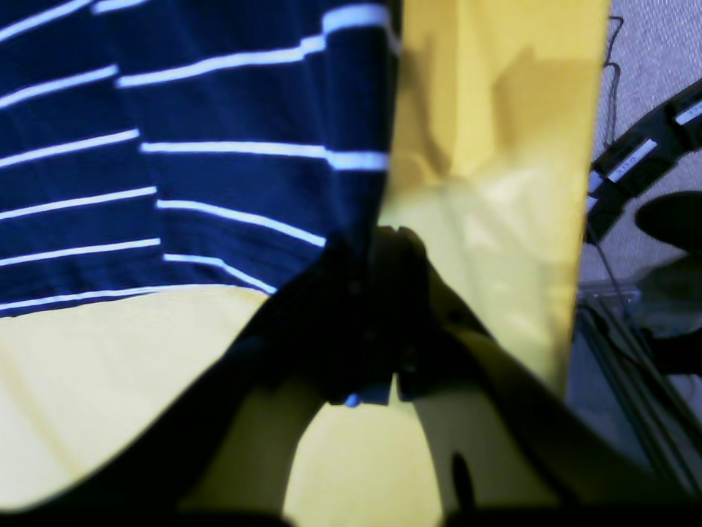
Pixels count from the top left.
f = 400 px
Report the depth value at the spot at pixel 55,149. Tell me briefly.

Around 19.6cm.

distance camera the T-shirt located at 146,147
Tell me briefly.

Roughly 18.7cm.

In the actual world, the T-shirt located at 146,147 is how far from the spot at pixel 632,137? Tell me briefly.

Around 90.2cm, point to point.

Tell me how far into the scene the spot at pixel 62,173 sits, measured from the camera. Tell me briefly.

About 20.1cm.

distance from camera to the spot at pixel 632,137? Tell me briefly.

Depth: 77.2cm.

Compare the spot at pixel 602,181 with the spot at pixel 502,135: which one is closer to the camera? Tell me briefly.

Looks like the spot at pixel 502,135.

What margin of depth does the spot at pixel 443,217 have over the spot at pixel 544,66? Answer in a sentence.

That's about 3.4cm.

